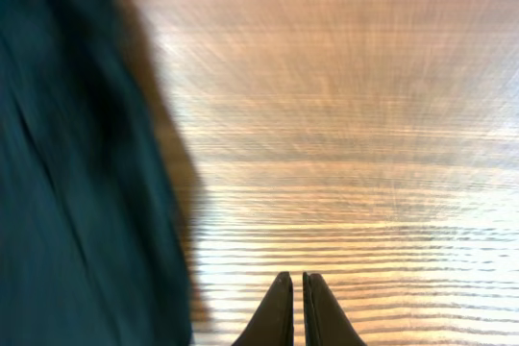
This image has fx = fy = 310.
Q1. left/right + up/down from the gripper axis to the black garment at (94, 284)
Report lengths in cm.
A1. The alignment correction needed for the black garment at (94, 284) in the gripper frame is 12.2 centimetres left and 6.2 centimetres down.

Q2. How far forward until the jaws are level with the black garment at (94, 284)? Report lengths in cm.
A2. Along where the gripper points, the separation between its tips and the black garment at (94, 284) is 6.3 centimetres.

